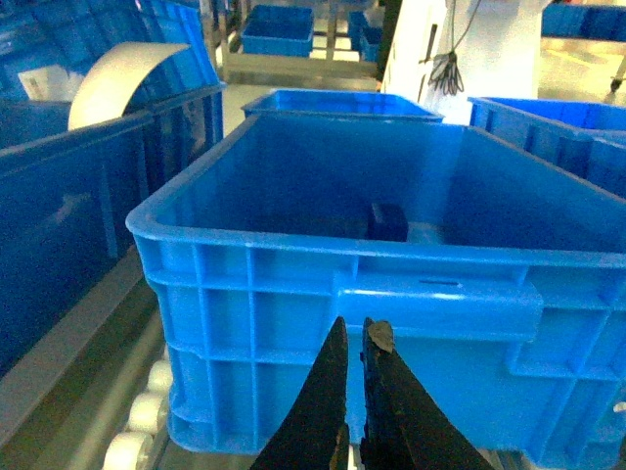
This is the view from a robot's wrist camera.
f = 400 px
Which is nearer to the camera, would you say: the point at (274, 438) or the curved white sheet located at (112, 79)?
the point at (274, 438)
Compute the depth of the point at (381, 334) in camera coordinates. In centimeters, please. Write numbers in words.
nine centimetres
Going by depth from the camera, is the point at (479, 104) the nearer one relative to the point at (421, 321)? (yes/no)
no
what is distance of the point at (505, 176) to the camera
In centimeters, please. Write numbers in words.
forty-four centimetres
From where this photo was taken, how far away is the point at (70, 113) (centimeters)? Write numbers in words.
fifty-two centimetres
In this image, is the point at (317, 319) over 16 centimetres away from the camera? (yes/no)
yes
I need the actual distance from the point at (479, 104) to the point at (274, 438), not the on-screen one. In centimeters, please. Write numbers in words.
ninety-eight centimetres
